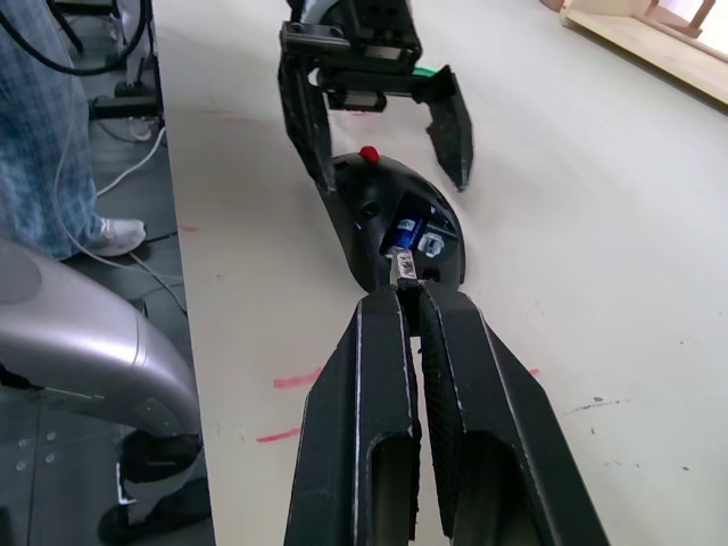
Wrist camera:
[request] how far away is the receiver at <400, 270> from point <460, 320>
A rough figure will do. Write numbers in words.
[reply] Three centimetres.
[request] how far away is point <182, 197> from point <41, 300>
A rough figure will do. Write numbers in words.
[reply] Twenty-one centimetres.
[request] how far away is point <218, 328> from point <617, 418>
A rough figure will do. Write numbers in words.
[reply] Seventeen centimetres.
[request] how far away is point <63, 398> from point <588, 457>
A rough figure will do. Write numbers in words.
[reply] Forty-one centimetres.
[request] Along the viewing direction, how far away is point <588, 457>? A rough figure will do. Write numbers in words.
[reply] Eighteen centimetres.
